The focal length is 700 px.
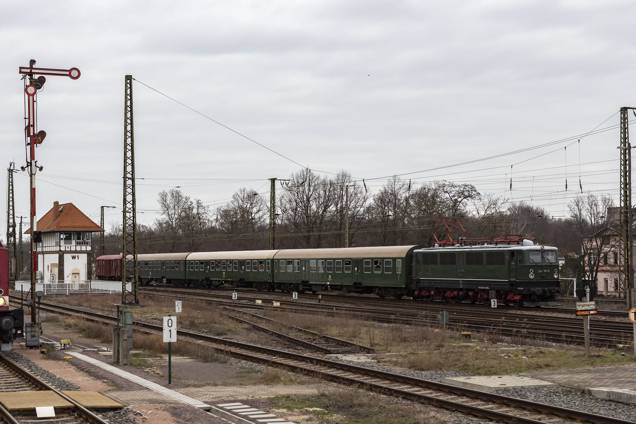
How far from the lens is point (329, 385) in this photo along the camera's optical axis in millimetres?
15453

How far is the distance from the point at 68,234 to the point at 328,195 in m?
28.0

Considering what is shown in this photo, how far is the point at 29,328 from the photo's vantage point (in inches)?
840

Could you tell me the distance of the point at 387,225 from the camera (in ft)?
230

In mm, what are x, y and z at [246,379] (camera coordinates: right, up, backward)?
(-1694, -3966, -16360)

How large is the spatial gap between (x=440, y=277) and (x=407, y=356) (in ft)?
62.1

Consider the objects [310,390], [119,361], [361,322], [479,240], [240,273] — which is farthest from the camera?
[240,273]

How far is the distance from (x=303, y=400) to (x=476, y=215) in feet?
204

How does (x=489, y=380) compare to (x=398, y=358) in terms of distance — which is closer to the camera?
(x=489, y=380)

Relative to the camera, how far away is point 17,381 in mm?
15549

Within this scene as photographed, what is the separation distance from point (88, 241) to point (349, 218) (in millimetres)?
24400

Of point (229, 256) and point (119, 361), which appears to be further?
point (229, 256)

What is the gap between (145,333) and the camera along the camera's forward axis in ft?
81.6

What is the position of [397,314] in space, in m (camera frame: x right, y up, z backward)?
(3.64, -4.72, -32.24)

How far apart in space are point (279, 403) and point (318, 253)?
34.2 m

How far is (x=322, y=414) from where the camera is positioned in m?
12.5

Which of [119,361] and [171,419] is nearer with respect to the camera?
[171,419]

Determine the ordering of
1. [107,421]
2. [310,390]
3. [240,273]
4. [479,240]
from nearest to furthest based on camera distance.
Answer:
[107,421] → [310,390] → [479,240] → [240,273]

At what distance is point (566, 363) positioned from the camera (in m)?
18.8

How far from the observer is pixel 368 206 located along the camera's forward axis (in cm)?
7482

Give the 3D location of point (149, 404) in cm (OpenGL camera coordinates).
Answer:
(-316, -361, -1291)

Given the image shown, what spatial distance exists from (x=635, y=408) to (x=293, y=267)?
3705cm

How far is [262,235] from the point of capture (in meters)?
70.4
